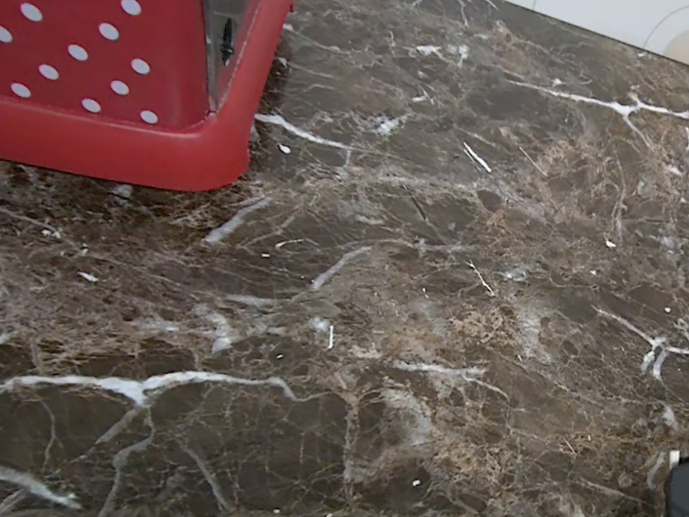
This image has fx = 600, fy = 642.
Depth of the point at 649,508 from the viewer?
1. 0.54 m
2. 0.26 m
2
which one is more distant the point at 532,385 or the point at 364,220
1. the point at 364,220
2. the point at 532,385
1
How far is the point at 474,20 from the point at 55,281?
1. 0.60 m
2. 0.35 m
2
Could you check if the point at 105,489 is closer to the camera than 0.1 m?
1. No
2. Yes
1
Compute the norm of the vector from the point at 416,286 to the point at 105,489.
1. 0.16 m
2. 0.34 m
1
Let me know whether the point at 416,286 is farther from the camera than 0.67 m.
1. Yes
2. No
2
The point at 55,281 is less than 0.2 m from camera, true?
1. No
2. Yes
1
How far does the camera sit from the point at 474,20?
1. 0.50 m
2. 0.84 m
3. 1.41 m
1
